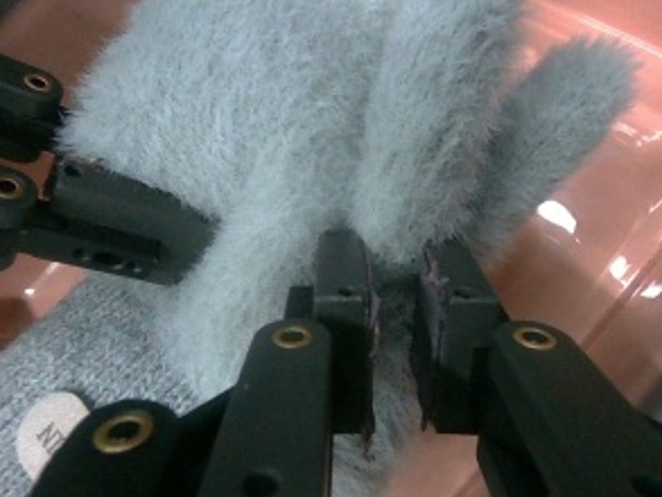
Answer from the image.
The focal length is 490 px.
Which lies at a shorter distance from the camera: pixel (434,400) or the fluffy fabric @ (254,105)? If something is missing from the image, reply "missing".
Pixel (434,400).
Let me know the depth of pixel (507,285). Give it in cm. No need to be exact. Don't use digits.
Fifteen centimetres.
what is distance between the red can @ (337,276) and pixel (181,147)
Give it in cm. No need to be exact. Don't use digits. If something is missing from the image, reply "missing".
missing
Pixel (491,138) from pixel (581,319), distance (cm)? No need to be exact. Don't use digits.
Eight centimetres.
